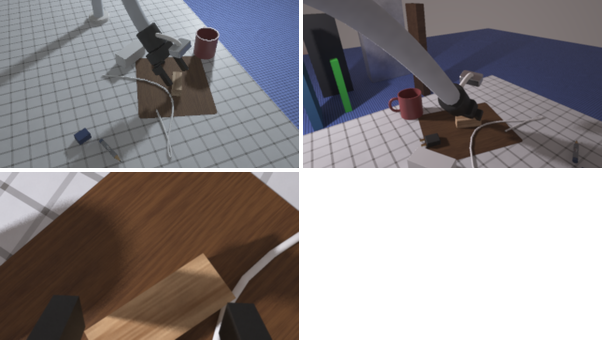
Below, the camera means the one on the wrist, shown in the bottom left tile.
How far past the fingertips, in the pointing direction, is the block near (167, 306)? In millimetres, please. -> 11
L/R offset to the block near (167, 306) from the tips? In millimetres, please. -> right 9
